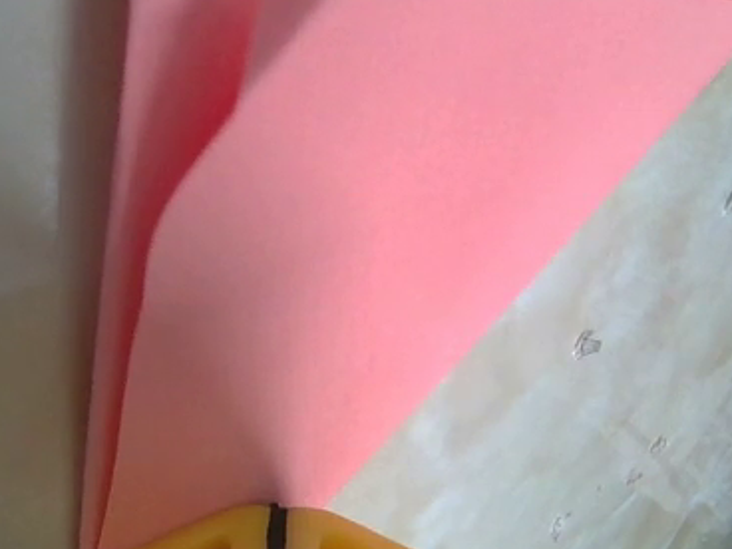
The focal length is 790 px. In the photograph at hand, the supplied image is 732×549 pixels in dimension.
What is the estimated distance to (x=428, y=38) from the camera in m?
0.072

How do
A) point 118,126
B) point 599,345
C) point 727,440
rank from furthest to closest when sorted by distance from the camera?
point 727,440 → point 599,345 → point 118,126

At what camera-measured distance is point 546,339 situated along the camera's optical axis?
13.2cm

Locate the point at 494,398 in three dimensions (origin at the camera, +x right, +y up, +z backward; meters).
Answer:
(0.020, -0.019, -0.126)

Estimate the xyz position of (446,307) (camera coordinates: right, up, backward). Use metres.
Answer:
(0.010, -0.004, -0.098)

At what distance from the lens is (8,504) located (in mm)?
65

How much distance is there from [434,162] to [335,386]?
0.087 feet

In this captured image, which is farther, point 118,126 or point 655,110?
point 655,110

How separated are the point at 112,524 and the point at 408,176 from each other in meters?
0.045

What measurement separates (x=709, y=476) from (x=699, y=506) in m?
0.015

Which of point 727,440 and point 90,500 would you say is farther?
point 727,440

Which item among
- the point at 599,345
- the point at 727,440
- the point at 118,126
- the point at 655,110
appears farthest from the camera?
the point at 727,440

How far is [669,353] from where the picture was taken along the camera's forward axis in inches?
7.20

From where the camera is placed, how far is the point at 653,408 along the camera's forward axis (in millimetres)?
193

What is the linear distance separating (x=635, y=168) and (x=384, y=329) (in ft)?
0.197

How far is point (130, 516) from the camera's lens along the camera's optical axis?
0.074m

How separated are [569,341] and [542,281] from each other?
0.022m

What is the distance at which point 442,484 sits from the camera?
126mm

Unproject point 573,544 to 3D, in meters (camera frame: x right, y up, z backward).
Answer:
(0.049, -0.064, -0.194)

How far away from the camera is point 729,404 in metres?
0.248

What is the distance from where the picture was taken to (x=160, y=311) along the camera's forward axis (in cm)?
6.5

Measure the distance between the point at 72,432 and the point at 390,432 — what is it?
47 millimetres

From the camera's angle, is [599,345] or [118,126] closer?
[118,126]
